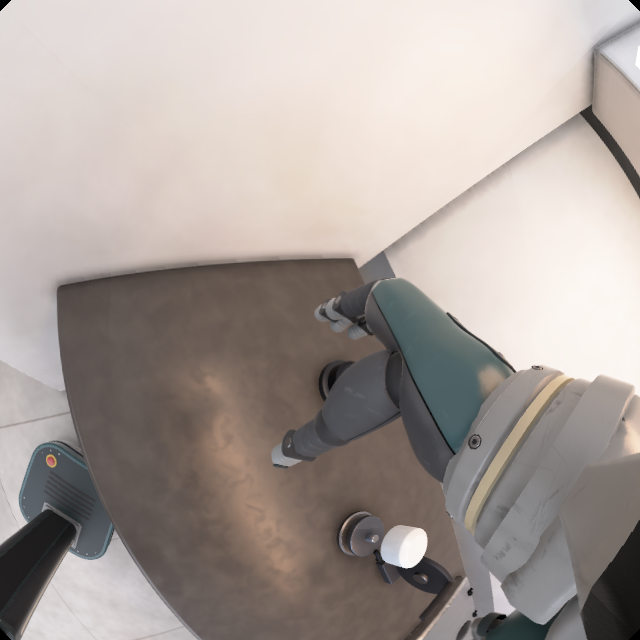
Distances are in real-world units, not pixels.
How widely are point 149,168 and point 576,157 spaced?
805 mm

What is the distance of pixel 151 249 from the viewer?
13.80 inches

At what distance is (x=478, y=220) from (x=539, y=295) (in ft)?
0.79

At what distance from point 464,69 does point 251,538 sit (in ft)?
2.41

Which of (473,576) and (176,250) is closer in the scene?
(176,250)

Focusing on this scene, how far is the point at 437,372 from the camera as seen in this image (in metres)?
0.08

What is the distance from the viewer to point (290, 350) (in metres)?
0.50

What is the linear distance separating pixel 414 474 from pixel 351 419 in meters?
0.61

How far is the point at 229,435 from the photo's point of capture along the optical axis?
1.237 ft

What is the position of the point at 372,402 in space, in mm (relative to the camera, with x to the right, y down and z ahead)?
(20, 31, 96)

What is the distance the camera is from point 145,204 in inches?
10.38

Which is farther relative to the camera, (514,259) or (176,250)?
(514,259)

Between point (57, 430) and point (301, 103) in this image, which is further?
point (57, 430)

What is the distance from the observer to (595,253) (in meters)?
0.35

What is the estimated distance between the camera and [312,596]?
309 mm

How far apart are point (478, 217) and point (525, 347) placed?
0.35m

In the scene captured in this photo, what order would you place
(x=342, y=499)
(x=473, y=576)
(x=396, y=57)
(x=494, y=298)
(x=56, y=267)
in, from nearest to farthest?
(x=396, y=57) → (x=56, y=267) → (x=342, y=499) → (x=494, y=298) → (x=473, y=576)

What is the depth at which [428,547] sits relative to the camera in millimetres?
492

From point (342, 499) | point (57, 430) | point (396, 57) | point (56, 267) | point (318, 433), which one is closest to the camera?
point (318, 433)

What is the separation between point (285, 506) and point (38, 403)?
1.22m

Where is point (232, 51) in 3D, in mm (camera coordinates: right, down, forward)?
(-73, -225, 135)

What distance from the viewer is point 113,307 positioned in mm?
336

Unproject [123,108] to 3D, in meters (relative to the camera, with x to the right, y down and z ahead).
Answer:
(-0.173, -0.186, 0.137)
